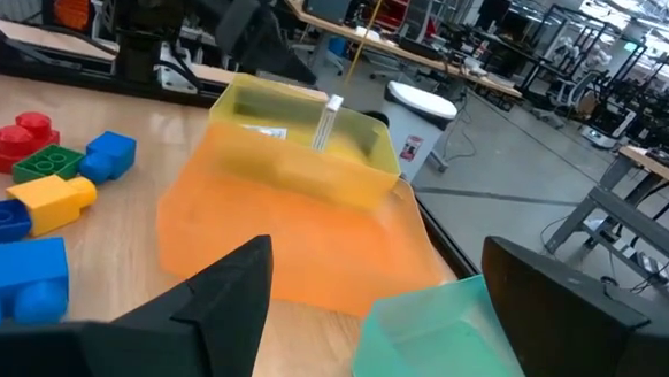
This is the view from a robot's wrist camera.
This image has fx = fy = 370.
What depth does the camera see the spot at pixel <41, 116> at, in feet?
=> 1.2 ft
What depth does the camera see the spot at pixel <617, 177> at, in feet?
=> 7.2 ft
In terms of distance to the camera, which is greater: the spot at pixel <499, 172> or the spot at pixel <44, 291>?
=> The spot at pixel <499, 172>
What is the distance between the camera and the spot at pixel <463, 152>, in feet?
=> 11.5 ft
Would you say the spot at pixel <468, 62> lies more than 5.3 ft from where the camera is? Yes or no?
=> Yes
